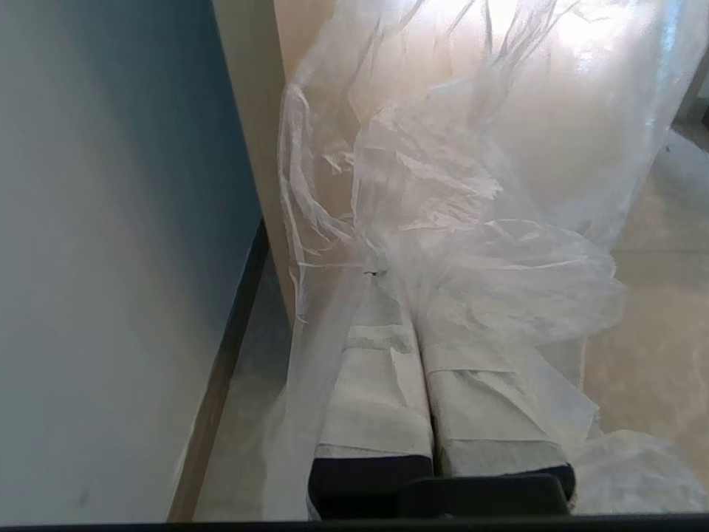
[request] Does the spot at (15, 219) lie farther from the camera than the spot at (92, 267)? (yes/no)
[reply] No
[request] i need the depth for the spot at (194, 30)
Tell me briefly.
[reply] Its depth is about 73.7 cm.
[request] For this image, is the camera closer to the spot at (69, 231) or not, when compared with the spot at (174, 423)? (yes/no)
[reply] Yes
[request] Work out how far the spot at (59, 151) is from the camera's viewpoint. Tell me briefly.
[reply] Close to 44.8 cm.
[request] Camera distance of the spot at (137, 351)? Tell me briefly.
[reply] The spot at (137, 351) sits about 59.9 cm away.
